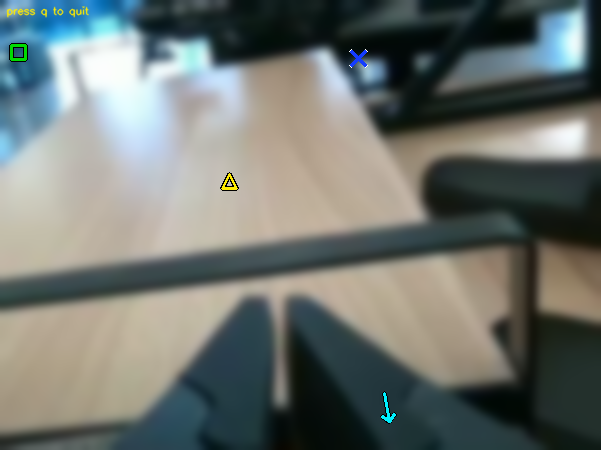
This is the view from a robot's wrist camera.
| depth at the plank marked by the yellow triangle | 28.8 centimetres. |
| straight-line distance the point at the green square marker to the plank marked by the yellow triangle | 516.0 centimetres. |
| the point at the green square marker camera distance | 476.7 centimetres. |
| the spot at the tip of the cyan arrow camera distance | 6.7 centimetres. |
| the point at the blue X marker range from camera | 106.3 centimetres. |
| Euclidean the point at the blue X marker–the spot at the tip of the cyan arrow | 104.1 centimetres. |
